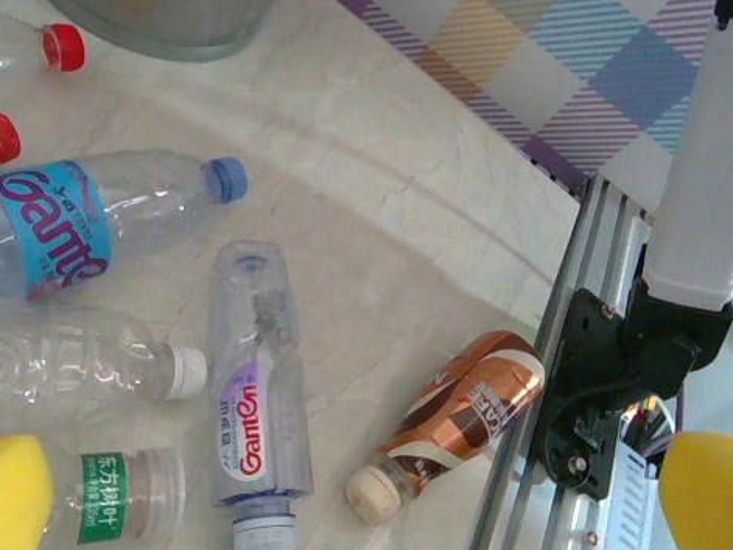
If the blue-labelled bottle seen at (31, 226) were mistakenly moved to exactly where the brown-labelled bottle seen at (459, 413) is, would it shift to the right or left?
Right.
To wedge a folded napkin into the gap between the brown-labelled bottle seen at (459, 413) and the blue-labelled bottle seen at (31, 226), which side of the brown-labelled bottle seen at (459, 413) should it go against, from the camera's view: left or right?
Left.
